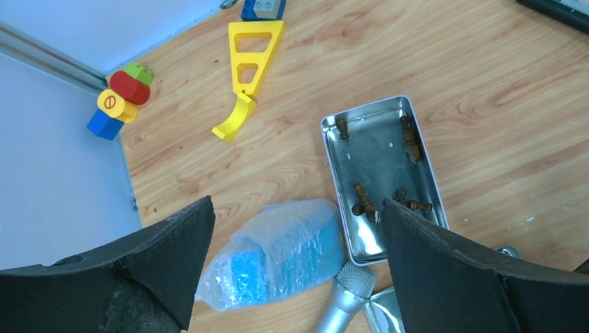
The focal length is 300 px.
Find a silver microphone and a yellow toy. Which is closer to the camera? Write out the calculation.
Silver microphone: at (354, 282), depth: about 35.4 cm
Yellow toy: at (226, 130), depth: about 45.9 cm
Depths: 35.4 < 45.9
Answer: silver microphone
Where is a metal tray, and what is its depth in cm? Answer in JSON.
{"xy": [371, 162], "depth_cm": 41.2}
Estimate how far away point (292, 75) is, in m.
0.466
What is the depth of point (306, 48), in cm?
46.6
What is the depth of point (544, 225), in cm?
35.0
